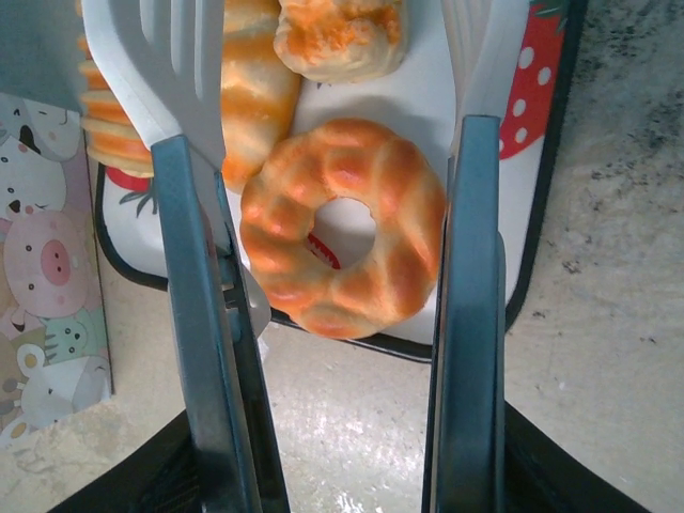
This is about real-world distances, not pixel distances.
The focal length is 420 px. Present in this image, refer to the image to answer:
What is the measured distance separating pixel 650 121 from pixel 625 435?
13.6 centimetres

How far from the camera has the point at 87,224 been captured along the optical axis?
293mm

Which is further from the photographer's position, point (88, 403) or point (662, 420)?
point (88, 403)

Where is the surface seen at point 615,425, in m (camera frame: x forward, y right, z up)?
(0.184, 0.121, -0.076)

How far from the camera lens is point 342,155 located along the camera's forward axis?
0.195 m

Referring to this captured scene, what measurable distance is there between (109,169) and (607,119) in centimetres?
28.2

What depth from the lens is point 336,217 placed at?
0.222m

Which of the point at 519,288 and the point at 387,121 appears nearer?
the point at 519,288

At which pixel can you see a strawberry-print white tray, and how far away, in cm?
(428,107), 20.5 cm

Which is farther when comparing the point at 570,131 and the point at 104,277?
the point at 104,277

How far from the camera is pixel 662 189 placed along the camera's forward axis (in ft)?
0.567

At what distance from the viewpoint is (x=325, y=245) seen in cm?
22.8

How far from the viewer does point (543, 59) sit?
0.179 meters

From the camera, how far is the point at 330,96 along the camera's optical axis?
0.224m

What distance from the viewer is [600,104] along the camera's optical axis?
0.589 ft

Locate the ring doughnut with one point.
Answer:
(342,241)

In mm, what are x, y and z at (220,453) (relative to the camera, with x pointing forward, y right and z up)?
(68, -20, -32)

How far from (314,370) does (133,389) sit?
0.481 ft
